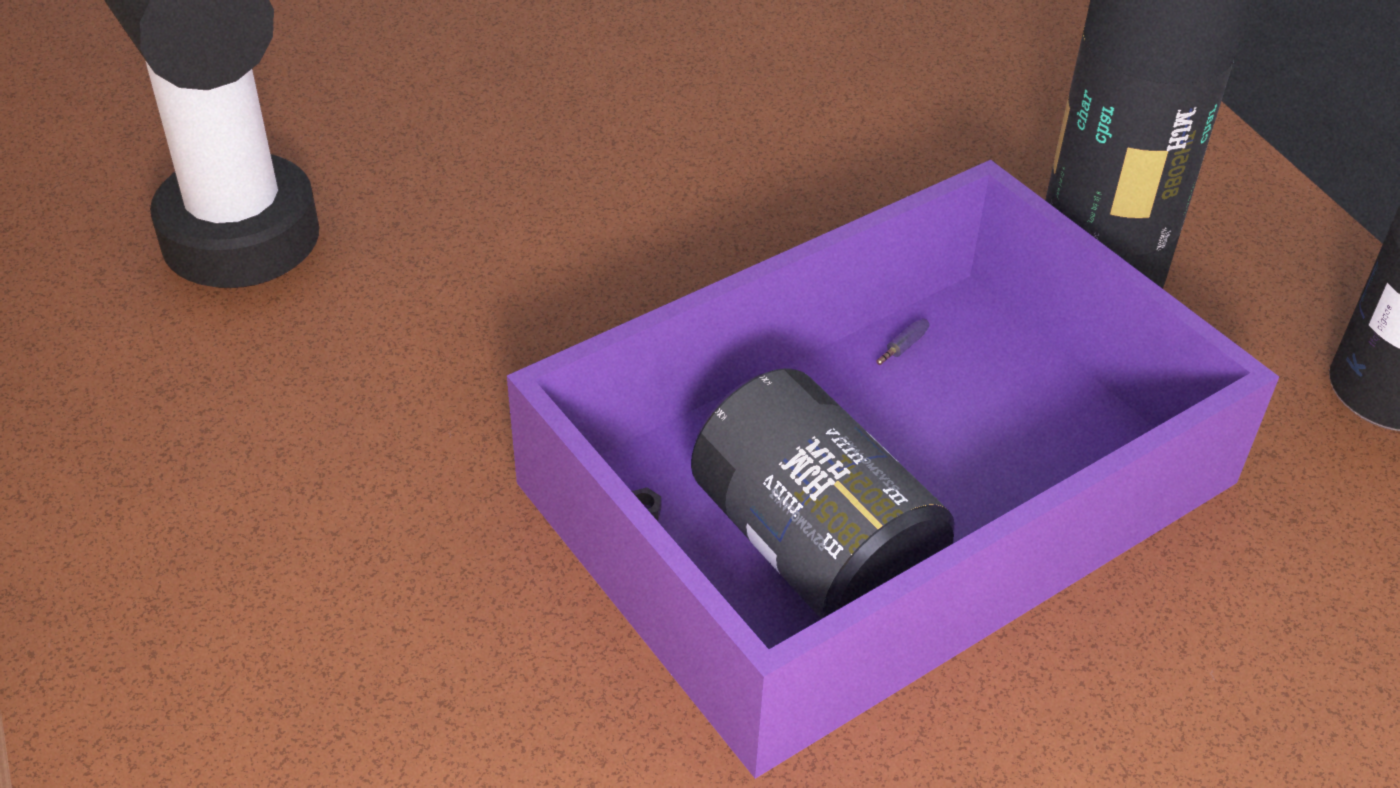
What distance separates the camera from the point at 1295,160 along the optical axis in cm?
199.7

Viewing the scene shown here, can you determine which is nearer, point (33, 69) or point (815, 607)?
point (815, 607)

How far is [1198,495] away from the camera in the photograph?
767 mm

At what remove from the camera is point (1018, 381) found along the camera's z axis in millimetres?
831

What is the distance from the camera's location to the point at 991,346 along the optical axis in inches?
33.46

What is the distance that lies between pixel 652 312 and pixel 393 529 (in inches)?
6.41

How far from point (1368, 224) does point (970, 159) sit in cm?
113.9

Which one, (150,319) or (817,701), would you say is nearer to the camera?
(817,701)

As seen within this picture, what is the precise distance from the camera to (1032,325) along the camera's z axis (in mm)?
861

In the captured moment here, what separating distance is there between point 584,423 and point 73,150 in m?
0.414

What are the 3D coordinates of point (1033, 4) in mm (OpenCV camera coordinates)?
(234, -273, 1101)

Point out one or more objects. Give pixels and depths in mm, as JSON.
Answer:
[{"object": "plug", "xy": [905, 340], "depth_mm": 840}]

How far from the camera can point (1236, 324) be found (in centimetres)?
87.1

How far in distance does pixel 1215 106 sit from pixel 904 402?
0.711ft

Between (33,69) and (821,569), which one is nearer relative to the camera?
(821,569)

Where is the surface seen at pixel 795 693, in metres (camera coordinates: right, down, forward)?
(0.039, 0.122, 0.637)

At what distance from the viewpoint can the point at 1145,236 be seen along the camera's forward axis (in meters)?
0.840

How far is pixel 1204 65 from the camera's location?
0.766 m
